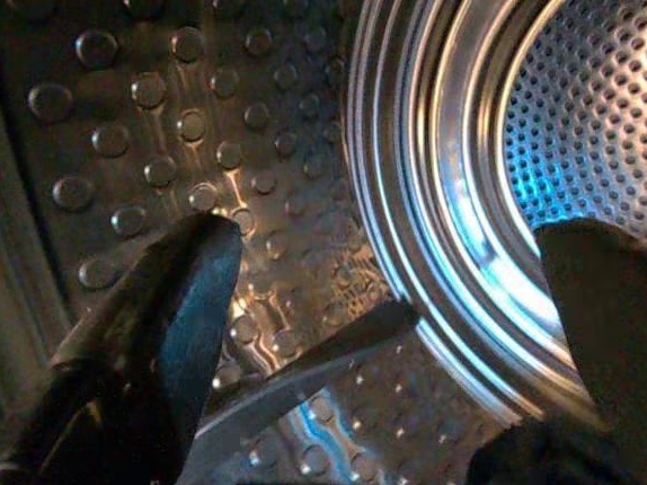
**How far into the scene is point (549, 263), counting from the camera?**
0.098 m

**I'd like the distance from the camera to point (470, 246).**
0.458 m

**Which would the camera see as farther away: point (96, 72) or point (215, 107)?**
point (215, 107)

